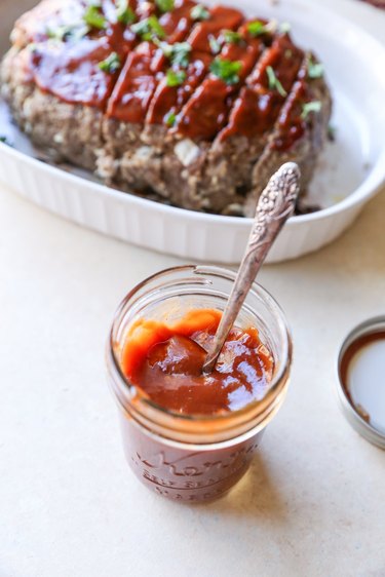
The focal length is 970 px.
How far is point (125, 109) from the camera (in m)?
0.533
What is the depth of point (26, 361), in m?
0.494
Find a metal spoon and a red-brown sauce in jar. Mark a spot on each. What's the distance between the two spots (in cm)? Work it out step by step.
Metal spoon: pixel (257, 246), depth ≈ 38.0 cm
Red-brown sauce in jar: pixel (185, 361), depth ≈ 40.7 cm
Difference across the image ≈ 5.5 cm
Depth difference = 40.7 - 38.0 = 2.7 cm
Straight-line distance = √(difference across the image² + depth difference²) = √(5.5² + 2.7²) = 6.1 cm
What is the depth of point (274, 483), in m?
0.459
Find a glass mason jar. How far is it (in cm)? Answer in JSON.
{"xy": [193, 436], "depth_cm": 37.2}
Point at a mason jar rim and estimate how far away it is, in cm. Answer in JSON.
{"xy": [195, 417], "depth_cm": 36.3}
